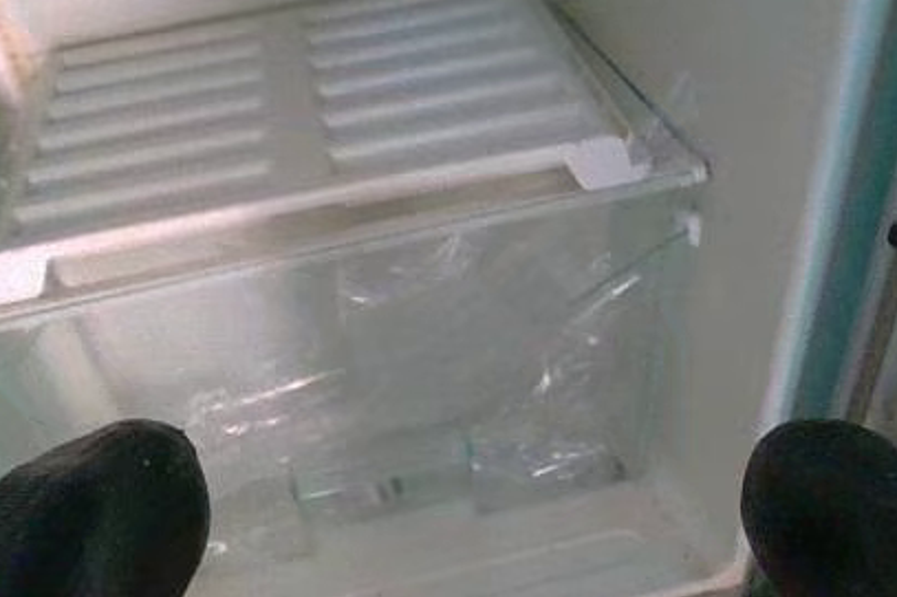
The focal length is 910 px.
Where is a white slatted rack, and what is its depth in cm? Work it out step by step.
Position in the image: (179, 133)
Edge pixels: (0, 183), (580, 71)
Apparent size = √((580 - 0)² + (183 - 71)²) = 591 px
True size ≈ 28.8 cm
Distance from the camera = focal length · true size / apparent size = 910 · 28.8 / 591 = 44.3 cm
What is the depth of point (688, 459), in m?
0.53
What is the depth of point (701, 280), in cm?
44.8
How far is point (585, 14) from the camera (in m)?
0.50
